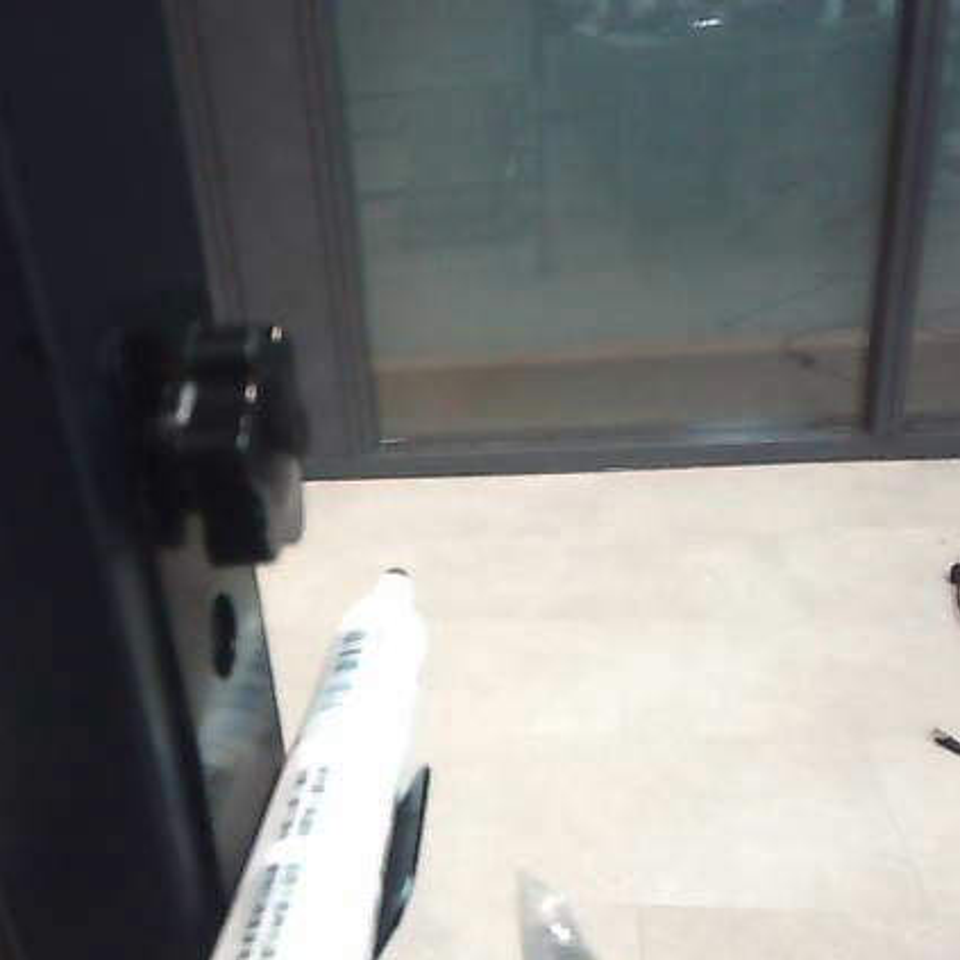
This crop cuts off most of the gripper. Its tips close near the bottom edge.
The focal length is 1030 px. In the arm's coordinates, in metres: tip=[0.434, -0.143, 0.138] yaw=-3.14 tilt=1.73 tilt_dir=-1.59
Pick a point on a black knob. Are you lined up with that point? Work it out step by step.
Black knob: pixel (219, 434)
Spot straight below the gripper: (259, 945)
Offset right in the picture ~ 0.002 m
Offset up in the picture ~ 0.009 m
Picture right, in the arm's axes = (cos(yaw), sin(yaw)) = (cos(-3.14), sin(-3.14)) = (-1.000, -0.002)
Picture up, in the arm's axes = (-sin(yaw), cos(yaw)) = (0.002, -1.000)
Move = offset right * picture right + offset up * picture up = 0.002 * (-1.000, -0.002) + 0.009 * (0.002, -1.000) = (-0.002, -0.009) m
New position = tip + move = (0.434, -0.143) + (-0.002, -0.009) = (0.432, -0.152) m
Distance to move = sqrt((-0.002)**2 + (-0.009)**2) = 0.009 m
Lined up (within 0.02 m)? 0.009 < 0.02, so yes
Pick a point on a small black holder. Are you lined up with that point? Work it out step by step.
Small black holder: pixel (405, 863)
Spot straight below the gripper: (259, 945)
Offset right in the picture ~ 0.014 m
Offset up in the picture ~ 0.016 m
Picture right, in the arm's axes = (cos(yaw), sin(yaw)) = (cos(-3.14), sin(-3.14)) = (-1.000, -0.002)
Picture up, in the arm's axes = (-sin(yaw), cos(yaw)) = (0.002, -1.000)
Move = offset right * picture right + offset up * picture up = 0.014 * (-1.000, -0.002) + 0.016 * (0.002, -1.000) = (-0.014, -0.016) m
New position = tip + move = (0.434, -0.143) + (-0.014, -0.016) = (0.420, -0.159) m
Distance to move = sqrt((-0.014)**2 + (-0.016)**2) = 0.021 m
Lined up (within 0.02 m)? 0.021 >= 0.02, so no
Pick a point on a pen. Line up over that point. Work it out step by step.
Pen: pixel (323, 863)
Spot straight below the gripper: (259, 945)
Offset right in the picture ~ 0.005 m
Offset up in the picture ~ 0.011 m
Picture right, in the arm's axes = (cos(yaw), sin(yaw)) = (cos(-3.14), sin(-3.14)) = (-1.000, -0.002)
Picture up, in the arm's axes = (-sin(yaw), cos(yaw)) = (0.002, -1.000)
Move = offset right * picture right + offset up * picture up = 0.005 * (-1.000, -0.002) + 0.011 * (0.002, -1.000) = (-0.005, -0.011) m
New position = tip + move = (0.434, -0.143) + (-0.005, -0.011) = (0.429, -0.154) m
Distance to move = sqrt((-0.005)**2 + (-0.011)**2) = 0.012 m
Lined up before moving (within 0.02 m)? 0.012 < 0.02, so yes
